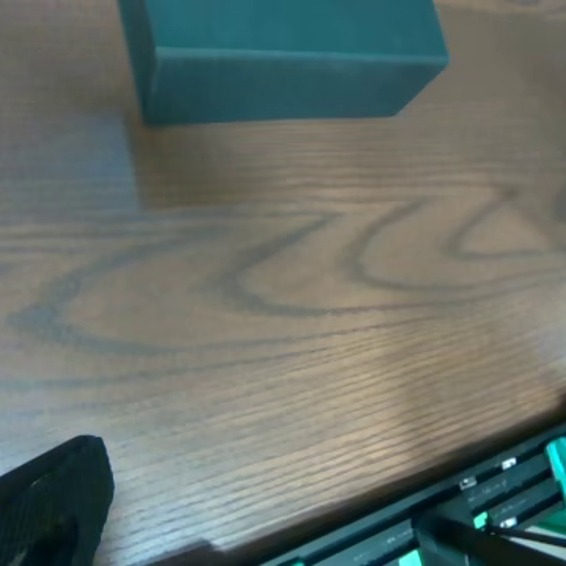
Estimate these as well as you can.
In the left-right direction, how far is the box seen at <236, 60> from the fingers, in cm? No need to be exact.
Left 6 centimetres.

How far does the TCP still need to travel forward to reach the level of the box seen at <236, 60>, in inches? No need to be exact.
Approx. 10 inches.

